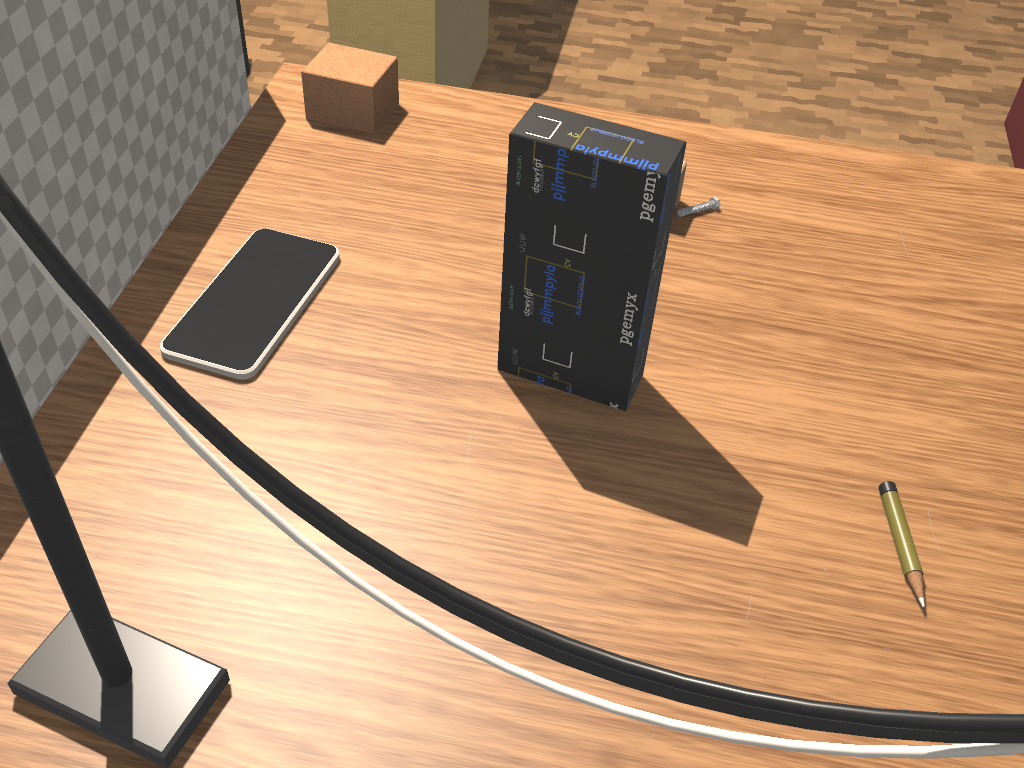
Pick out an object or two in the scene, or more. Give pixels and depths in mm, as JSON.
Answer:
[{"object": "bolt", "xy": [700, 207], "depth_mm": 861}, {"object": "phone", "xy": [250, 304], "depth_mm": 752}]

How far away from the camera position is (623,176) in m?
0.59

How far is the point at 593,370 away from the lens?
0.69 metres

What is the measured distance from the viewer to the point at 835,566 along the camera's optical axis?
0.63m

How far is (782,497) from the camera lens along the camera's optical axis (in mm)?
662

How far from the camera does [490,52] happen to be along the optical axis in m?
2.51

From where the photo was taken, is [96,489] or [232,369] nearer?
[96,489]

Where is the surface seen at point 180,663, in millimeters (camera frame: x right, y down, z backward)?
(-169, 143, -548)

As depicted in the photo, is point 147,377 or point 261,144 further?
point 261,144

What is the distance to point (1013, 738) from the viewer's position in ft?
0.93

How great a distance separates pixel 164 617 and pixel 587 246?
31.5 cm

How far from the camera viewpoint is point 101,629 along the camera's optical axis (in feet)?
1.65

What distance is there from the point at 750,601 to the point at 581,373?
18.2cm

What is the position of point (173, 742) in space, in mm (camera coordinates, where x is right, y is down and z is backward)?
(-164, 174, -520)

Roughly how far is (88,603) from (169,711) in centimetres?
7.9

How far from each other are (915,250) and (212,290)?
1.764 ft

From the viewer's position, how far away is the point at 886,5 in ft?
9.11

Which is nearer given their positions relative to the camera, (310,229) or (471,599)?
(471,599)
